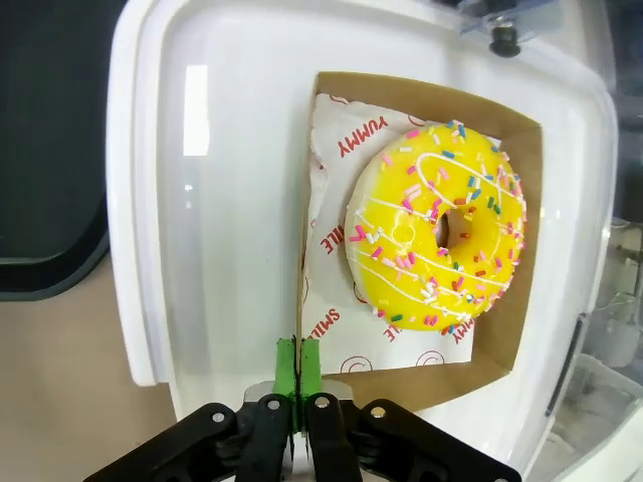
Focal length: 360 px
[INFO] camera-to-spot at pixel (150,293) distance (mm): 130
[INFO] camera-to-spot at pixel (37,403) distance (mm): 143
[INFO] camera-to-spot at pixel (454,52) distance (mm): 163
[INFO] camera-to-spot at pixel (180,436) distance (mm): 81
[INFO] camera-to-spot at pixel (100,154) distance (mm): 130
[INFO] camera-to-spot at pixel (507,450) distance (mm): 270
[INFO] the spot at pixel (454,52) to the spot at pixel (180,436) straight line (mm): 203
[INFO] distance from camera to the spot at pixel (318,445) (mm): 80
